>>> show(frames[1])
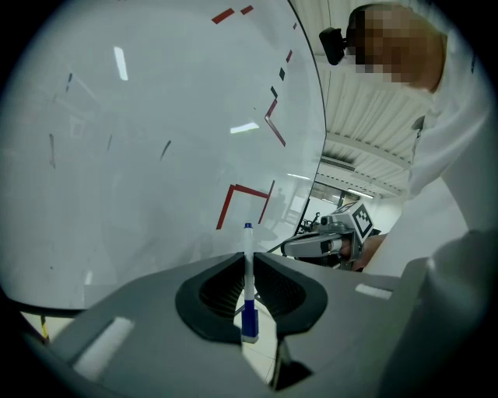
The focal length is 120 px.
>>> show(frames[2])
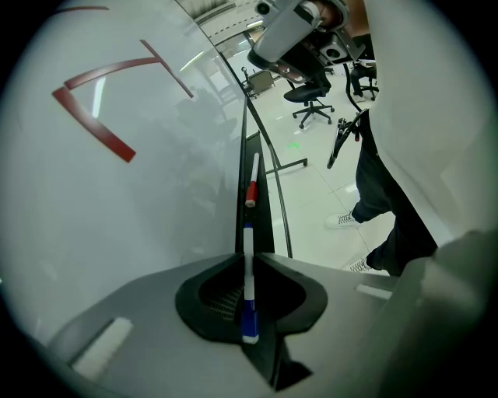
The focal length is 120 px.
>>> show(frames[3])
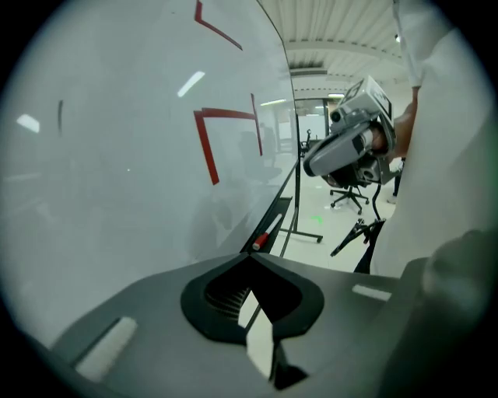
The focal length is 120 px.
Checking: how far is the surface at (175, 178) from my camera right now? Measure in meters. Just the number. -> 0.089
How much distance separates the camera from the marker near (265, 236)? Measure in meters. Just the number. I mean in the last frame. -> 0.229
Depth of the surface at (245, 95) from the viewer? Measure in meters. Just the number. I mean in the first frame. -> 0.146
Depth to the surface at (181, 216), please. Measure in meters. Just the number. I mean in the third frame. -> 0.097
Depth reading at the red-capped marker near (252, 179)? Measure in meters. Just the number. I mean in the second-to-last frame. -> 0.190
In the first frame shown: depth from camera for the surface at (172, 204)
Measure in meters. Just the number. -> 0.121
